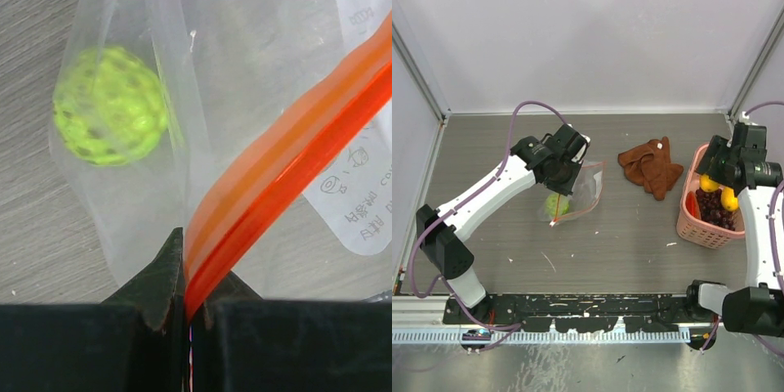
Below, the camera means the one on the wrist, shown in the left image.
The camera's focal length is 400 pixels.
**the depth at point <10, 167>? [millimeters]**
327 millimeters

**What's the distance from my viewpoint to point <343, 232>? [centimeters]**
35.2 centimeters

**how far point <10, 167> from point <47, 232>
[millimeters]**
65 millimeters

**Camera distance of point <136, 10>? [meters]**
0.278 meters

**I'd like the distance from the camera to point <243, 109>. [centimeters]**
30.8 centimeters

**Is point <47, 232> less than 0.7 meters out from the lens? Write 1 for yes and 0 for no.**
1

